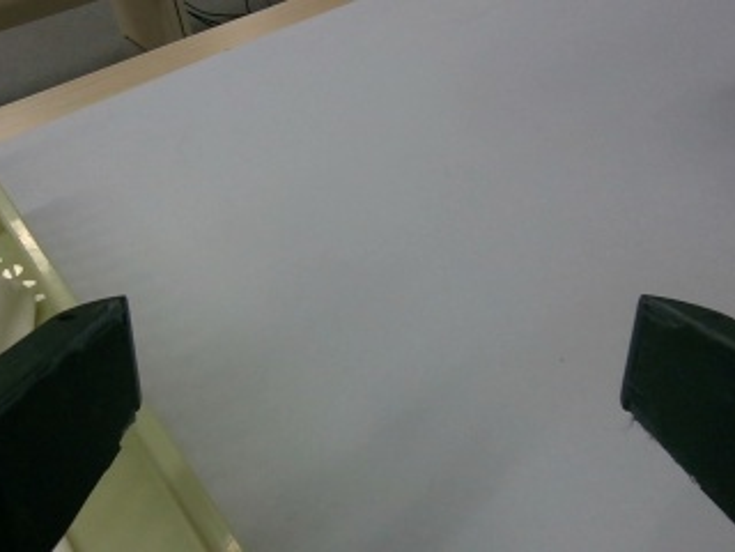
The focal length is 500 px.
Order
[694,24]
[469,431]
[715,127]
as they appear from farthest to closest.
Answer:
[694,24] → [715,127] → [469,431]

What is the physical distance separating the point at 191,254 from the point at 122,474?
4.60 inches

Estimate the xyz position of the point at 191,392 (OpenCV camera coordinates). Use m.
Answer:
(-0.075, 0.050, 0.209)

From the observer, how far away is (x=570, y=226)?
26.8cm

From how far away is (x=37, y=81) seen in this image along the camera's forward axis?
5.933ft

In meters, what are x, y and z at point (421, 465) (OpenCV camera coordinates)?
(0.020, 0.071, 0.189)

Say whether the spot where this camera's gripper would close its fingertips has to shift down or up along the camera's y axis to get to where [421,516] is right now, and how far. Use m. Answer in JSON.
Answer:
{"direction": "down", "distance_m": 0.078}

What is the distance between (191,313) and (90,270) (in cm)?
6.8

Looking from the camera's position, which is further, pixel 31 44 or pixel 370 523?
pixel 31 44

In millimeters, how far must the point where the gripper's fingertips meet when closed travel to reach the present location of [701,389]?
61

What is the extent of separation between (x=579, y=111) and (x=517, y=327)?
0.183 metres

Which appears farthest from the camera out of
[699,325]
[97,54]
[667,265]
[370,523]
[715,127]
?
[97,54]

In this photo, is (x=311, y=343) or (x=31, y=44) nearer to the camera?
(x=311, y=343)

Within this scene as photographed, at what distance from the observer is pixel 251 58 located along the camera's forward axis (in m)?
0.404

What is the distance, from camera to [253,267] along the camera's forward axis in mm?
254

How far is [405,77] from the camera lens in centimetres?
37.6

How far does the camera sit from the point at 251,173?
305 millimetres

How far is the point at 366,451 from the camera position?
192 mm

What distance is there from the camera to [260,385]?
0.211 m

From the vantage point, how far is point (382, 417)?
0.661 feet

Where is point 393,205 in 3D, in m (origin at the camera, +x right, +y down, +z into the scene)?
(0.015, -0.040, 0.284)

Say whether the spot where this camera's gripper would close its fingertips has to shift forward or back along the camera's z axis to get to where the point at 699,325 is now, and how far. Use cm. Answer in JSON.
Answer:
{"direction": "back", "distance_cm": 3.9}

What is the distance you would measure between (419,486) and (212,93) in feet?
1.036

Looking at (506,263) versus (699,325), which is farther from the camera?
(506,263)

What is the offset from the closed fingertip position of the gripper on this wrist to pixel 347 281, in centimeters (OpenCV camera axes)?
(-1.3, -0.5, 13.4)

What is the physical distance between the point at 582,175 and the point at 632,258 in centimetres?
6.3

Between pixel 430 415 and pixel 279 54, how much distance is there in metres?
0.330
